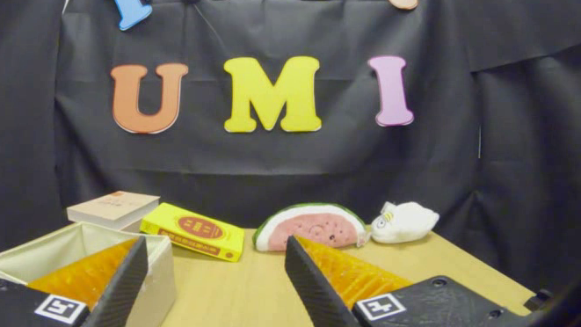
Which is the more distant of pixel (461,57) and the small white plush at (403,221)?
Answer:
pixel (461,57)
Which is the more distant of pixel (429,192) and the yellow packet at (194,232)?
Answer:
pixel (429,192)
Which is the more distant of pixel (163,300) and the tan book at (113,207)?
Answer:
tan book at (113,207)
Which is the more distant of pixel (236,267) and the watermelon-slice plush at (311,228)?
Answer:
watermelon-slice plush at (311,228)
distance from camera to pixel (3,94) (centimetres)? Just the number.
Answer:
60.5
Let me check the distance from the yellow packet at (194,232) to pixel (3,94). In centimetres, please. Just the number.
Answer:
92.7
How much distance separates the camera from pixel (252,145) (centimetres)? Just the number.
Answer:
100.6
